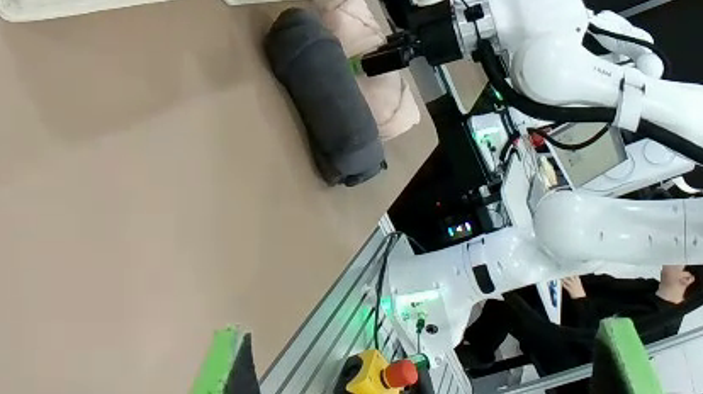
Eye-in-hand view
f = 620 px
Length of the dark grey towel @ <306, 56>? 212mm or so.
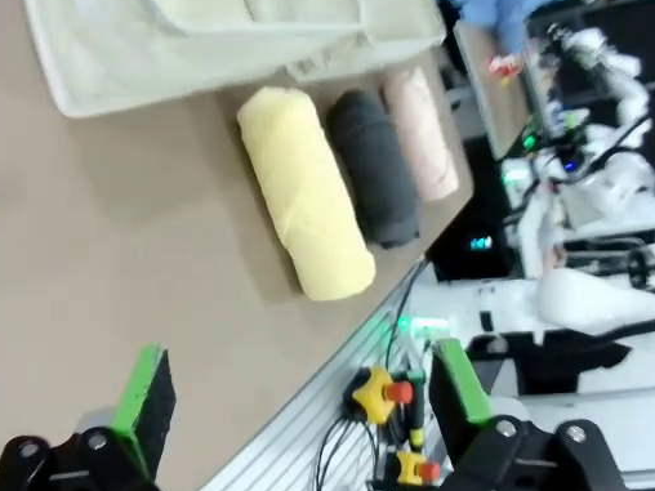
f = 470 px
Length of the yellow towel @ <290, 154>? 218mm or so.
